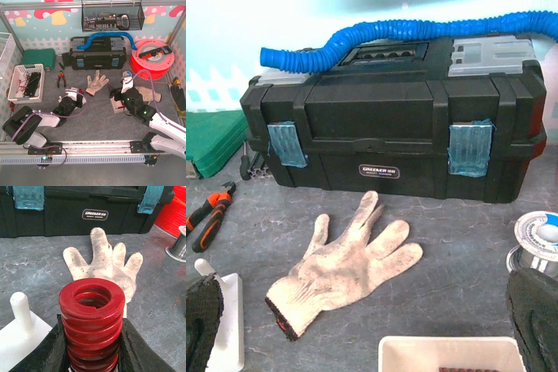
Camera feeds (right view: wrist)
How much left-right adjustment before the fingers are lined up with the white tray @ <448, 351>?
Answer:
7.7 cm right
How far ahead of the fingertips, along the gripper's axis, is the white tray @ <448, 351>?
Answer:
8.9 cm
